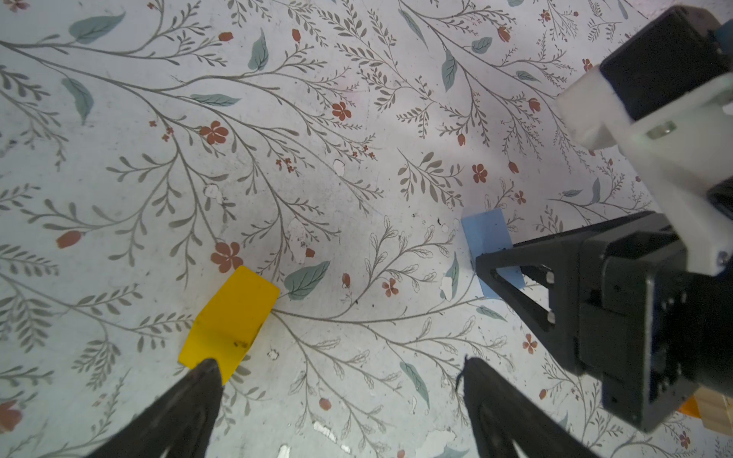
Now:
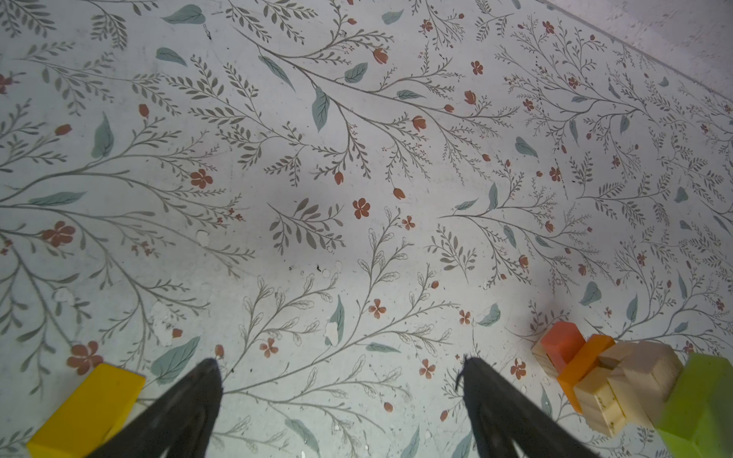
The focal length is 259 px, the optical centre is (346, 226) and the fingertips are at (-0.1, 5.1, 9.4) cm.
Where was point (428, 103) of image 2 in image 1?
[543, 88]
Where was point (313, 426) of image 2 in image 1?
[424, 374]
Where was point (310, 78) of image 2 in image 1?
[441, 40]
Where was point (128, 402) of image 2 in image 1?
[266, 310]
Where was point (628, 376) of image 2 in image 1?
out of view
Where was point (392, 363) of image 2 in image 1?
[499, 331]
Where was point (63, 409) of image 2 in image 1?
[214, 301]
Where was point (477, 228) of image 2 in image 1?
[581, 218]
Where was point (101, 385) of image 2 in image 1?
[244, 287]
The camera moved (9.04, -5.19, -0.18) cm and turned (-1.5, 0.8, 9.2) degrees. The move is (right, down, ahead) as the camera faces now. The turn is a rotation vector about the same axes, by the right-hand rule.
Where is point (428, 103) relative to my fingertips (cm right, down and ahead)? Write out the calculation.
Same point in image 1: (543, 88)
Lens distortion: small
Corrected for the turn = (543, 88) rotated by (1.5, -0.8, -9.2) degrees = (515, 51)
Parallax in x = 515 - 428 = 87 px
Pixels from centre = 515 - 346 = 169 px
Depth = (focal length * move right - pixels from centre * move ahead) / parallax = (259 * 9.04 - 169 * (-0.18)) / 87 = (2341.36 - (-30.42)) / 87 = 2371.78 / 87 = 27.3 cm
Right of the camera ≈ 8.8 cm
Down from the camera ≈ -12.2 cm
From the fingertips = (right, down, depth) - fingertips = (8.8, -12.2, 27.3) - (-0.1, 5.1, 9.4) = (8.9, -17.3, 17.9) cm
Would the fingertips close on that exact spot? no
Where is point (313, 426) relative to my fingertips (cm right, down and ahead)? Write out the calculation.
Same point in image 1: (424, 374)
Lens distortion: small
Corrected for the turn = (424, 374) rotated by (1.5, -0.8, -9.2) degrees = (441, 351)
Parallax in x = 441 - 313 = 128 px
Pixels from centre = 441 - 346 = 95 px
Depth = (focal length * move right - pixels from centre * move ahead) / parallax = (259 * 9.04 - 95 * (-0.18)) / 128 = (2341.36 - (-17.1)) / 128 = 2358.46 / 128 = 18.4 cm
Right of the camera ≈ -2.3 cm
Down from the camera ≈ 13.3 cm
From the fingertips = (right, down, depth) - fingertips = (-2.3, 13.3, 18.4) - (-0.1, 5.1, 9.4) = (-2.2, 8.2, 9.0) cm
Would the fingertips close on that exact spot? no
